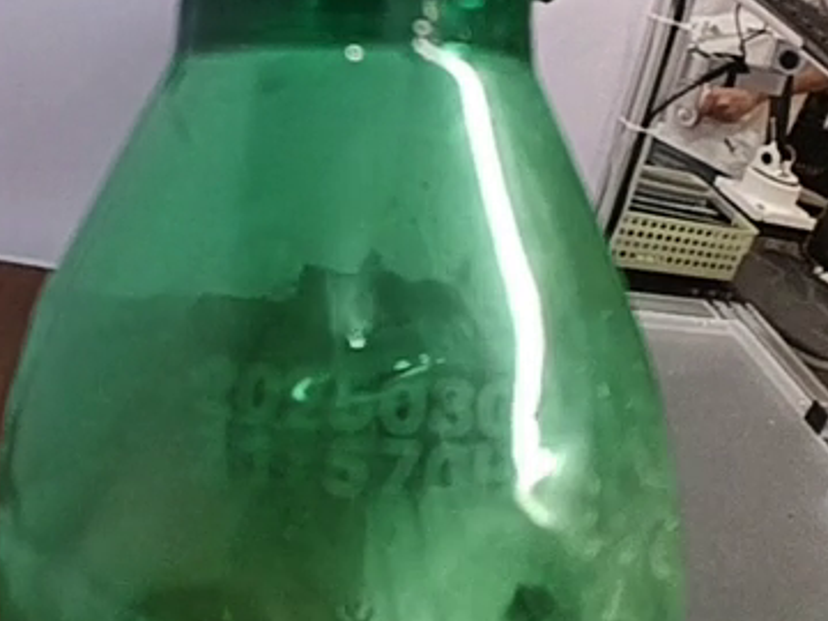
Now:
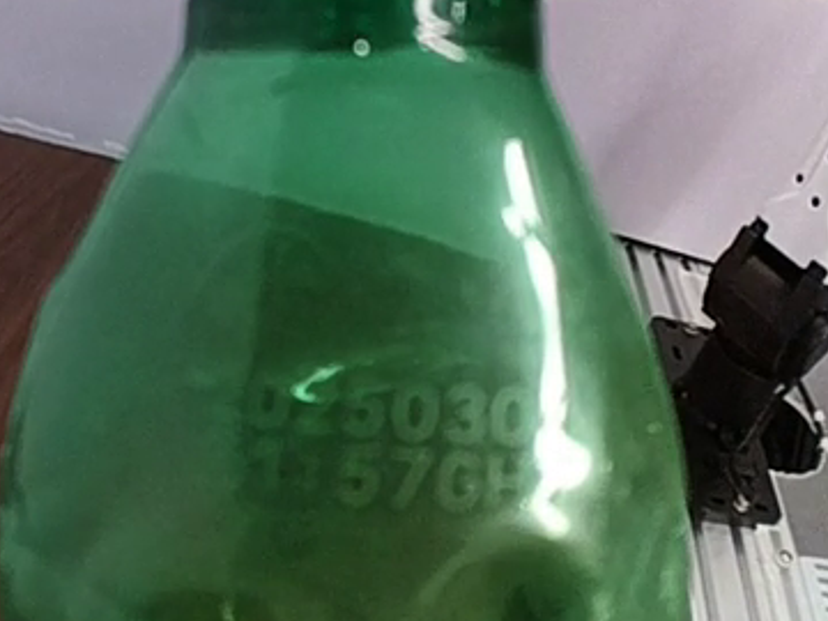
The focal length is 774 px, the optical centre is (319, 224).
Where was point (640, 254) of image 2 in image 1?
hidden
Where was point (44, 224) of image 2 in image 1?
out of view
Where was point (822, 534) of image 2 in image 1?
hidden
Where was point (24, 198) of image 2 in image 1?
out of view
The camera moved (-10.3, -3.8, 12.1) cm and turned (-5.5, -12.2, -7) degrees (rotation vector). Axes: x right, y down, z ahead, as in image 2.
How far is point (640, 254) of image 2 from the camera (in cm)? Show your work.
In image 1: hidden, so can't triangulate
Estimated depth ~ 67.9 cm
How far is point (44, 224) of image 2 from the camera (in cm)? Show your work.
In image 1: out of view, so can't triangulate
Estimated depth ~ 55.5 cm
